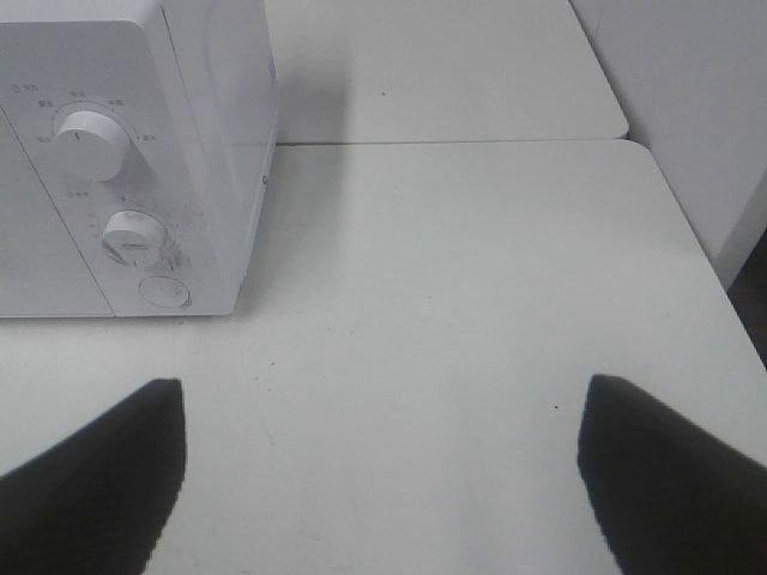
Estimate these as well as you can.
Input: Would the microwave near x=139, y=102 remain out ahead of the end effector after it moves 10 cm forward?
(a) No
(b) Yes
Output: b
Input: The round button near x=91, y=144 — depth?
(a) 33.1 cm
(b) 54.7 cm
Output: a
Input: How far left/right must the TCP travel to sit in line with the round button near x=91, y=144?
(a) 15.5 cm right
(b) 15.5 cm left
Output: b
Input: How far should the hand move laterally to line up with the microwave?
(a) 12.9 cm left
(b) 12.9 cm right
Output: a
